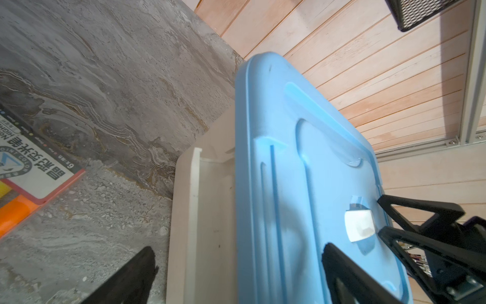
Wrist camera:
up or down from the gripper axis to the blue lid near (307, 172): Up
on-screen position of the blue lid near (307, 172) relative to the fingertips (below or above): Above
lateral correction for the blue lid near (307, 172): Right
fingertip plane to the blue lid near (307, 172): 1.7 in
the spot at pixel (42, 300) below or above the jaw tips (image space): Below
